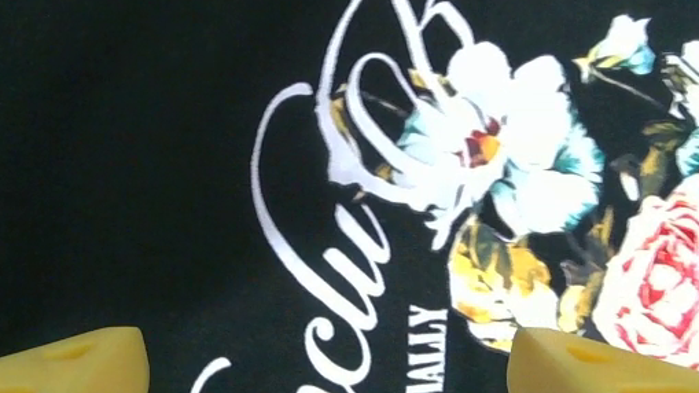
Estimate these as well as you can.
**Question:** Does the TCP fall short of the t-shirt at pixel column 330, row 107 after 10 cm along its heading? Yes or no?
**Answer:** no

**Question:** How much approach distance remains between the fingertips and the pink rose at pixel column 668, row 307?
**Answer:** around 6.1 cm

**Question:** What lateral and vertical jog brings the TCP onto the line toward the t-shirt at pixel column 330, row 107?
**Answer:** 0.1 cm to the right; 2.5 cm up

